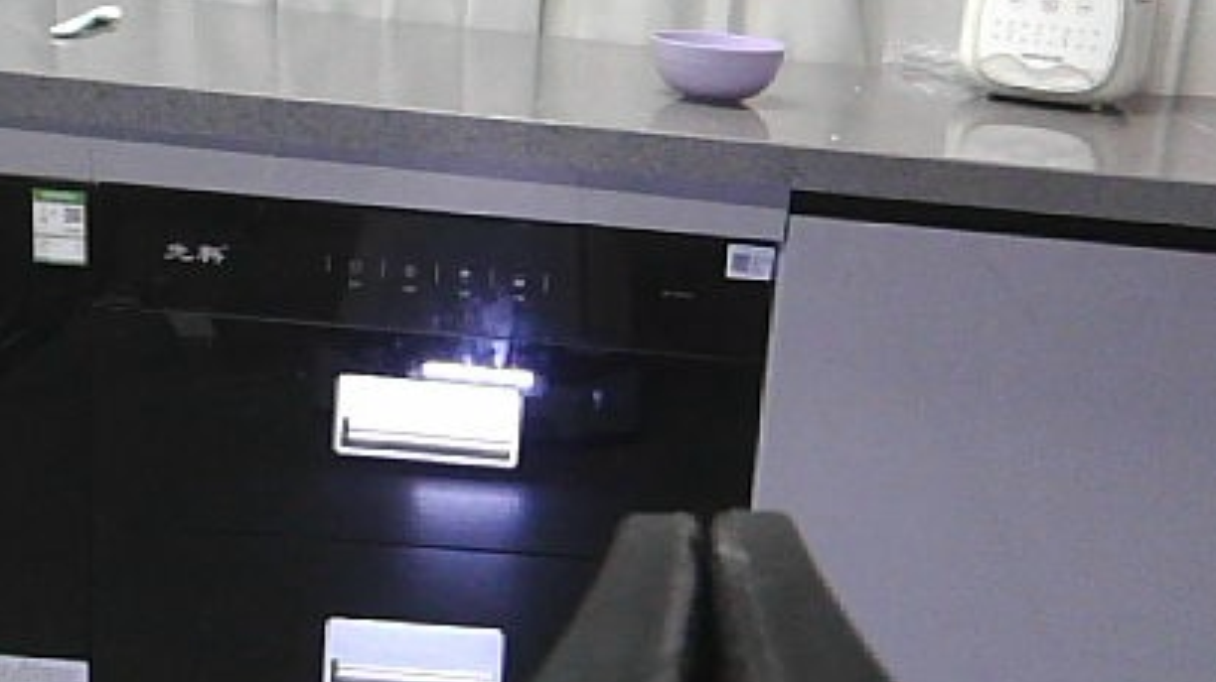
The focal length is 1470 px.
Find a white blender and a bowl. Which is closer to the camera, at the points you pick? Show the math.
White blender: pixel (1059, 10), depth ~ 159.0 cm
Bowl: pixel (701, 64), depth ~ 138.2 cm
Depths: 138.2 < 159.0
Closer to the camera: bowl
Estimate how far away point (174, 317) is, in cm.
130.0
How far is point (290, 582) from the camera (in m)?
1.31
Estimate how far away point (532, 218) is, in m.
1.23
